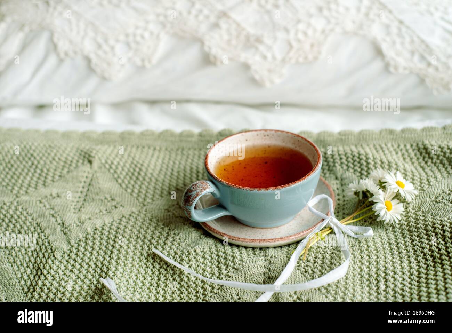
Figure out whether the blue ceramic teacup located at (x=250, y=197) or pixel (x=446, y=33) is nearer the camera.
The blue ceramic teacup located at (x=250, y=197)

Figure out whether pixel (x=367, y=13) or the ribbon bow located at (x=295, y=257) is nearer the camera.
The ribbon bow located at (x=295, y=257)

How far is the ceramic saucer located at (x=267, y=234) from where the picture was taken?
Approx. 22.2 inches

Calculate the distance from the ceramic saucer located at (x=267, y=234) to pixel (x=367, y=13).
Approx. 13.2 inches

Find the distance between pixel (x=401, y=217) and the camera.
Approx. 22.5 inches

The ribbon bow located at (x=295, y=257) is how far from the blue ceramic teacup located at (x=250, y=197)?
Approx. 2.8 inches

